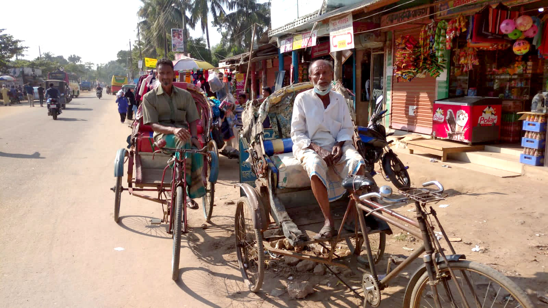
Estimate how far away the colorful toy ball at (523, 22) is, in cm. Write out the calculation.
Endpoints: (515, 22), (533, 22)
Actual span ≈ 29.8 cm
Span in the image = 533 - 515 = 18 px
Focal length ≈ 410 px
Depth = focal length · actual span / span in the image = 410 · 29.8 / 18 = 678.8 cm
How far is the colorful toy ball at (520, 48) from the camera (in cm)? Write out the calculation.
Endpoints: (512, 47), (530, 47)
Actual span ≈ 32.2 cm
Span in the image = 530 - 512 = 18 px
Depth = focal length · actual span / span in the image = 410 · 32.2 / 18 = 733.4 cm
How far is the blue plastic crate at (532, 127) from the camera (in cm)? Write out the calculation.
Endpoints: (522, 125), (545, 127)
Actual span ≈ 37.7 cm
Span in the image = √((545 - 522)² + (127 - 125)²) = 23 px
Depth = focal length · actual span / span in the image = 410 · 37.7 / 23 = 672.0 cm
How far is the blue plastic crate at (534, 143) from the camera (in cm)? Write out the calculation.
Endpoints: (521, 142), (544, 144)
Actual span ≈ 38.2 cm
Span in the image = √((544 - 521)² + (144 - 142)²) = 23 px
Depth = focal length · actual span / span in the image = 410 · 38.2 / 23 = 681.0 cm
